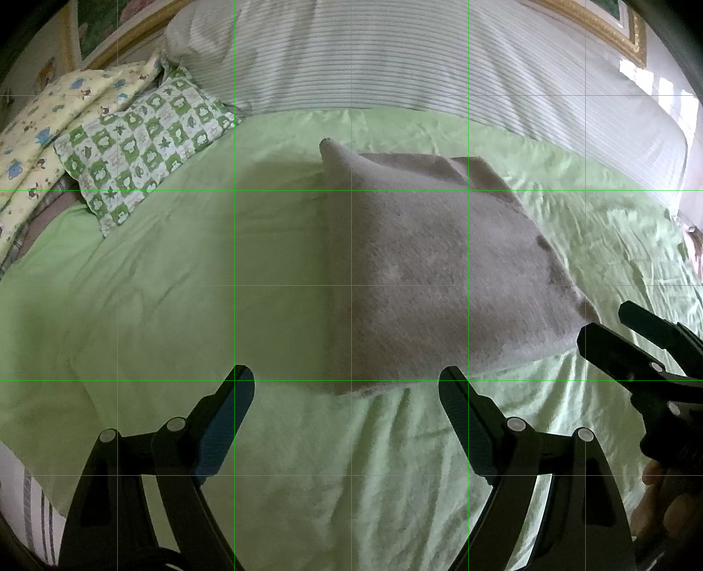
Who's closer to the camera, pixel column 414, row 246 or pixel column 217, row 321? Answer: pixel column 414, row 246
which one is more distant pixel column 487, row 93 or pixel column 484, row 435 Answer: pixel column 487, row 93
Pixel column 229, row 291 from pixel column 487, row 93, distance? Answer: 23.4 inches
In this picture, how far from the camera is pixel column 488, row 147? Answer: 16.0 inches
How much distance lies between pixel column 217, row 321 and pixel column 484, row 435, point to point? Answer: 10.1 inches
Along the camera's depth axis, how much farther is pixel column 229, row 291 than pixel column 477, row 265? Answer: 2.7 inches
